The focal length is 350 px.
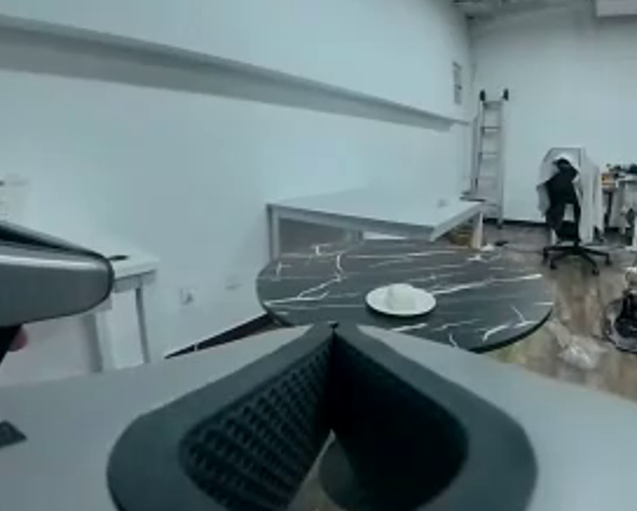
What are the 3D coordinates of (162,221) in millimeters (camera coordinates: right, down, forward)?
(-695, -127, 1531)

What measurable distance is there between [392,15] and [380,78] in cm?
62.5

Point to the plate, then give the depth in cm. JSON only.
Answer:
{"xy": [403, 298], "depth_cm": 80.9}

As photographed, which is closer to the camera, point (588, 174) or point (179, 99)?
point (179, 99)

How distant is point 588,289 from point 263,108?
2.703 metres

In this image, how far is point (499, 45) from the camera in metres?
3.880

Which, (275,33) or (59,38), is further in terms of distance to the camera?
(275,33)

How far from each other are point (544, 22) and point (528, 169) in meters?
2.036

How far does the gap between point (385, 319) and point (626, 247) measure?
3757mm

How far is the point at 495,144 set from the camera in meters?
4.307

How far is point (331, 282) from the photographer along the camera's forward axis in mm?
965

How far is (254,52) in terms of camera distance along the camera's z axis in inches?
58.71

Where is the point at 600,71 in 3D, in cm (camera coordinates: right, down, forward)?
(353.4, -203.4, 319.0)

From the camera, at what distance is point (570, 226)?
2.632 m

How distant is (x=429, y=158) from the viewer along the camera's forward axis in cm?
368.0

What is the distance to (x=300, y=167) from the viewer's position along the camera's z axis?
2.153 m

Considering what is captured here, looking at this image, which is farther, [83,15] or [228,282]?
[228,282]

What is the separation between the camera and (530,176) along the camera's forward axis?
412.9 centimetres
